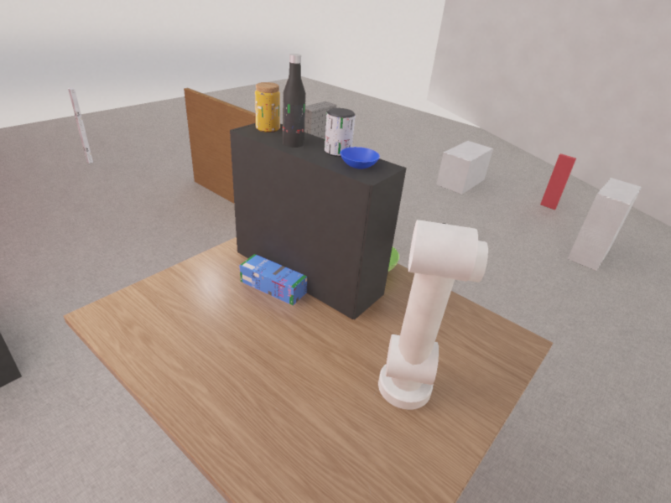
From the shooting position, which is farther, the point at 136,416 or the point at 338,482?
the point at 136,416

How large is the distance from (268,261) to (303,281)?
14.1cm

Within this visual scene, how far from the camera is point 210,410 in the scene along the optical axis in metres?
0.99

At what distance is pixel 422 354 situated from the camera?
95.3 centimetres

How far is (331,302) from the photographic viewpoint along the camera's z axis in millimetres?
1300

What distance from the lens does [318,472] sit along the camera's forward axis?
89.0 cm

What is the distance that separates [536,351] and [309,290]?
671 millimetres

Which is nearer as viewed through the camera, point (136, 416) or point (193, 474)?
point (193, 474)

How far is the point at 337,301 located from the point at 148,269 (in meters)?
1.79

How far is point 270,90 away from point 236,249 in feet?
1.85

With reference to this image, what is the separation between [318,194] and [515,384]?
706mm

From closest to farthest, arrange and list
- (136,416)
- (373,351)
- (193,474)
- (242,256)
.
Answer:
(373,351) → (242,256) → (193,474) → (136,416)

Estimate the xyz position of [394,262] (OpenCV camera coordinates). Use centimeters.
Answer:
(19.9, 3.8, 147.5)

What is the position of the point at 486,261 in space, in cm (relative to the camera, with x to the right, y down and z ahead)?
(34.6, 2.2, 100.5)

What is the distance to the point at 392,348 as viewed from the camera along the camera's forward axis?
0.99 metres

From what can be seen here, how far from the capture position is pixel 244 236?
144.5cm

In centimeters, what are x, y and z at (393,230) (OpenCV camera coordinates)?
(16.5, -6.1, 123.7)

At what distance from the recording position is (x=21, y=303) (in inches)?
92.06

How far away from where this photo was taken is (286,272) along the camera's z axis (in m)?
1.33

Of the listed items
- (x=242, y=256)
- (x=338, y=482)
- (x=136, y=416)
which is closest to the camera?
(x=338, y=482)

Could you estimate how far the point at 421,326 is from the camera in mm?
896

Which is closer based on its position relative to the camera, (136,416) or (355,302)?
(355,302)

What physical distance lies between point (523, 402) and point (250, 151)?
5.570 feet
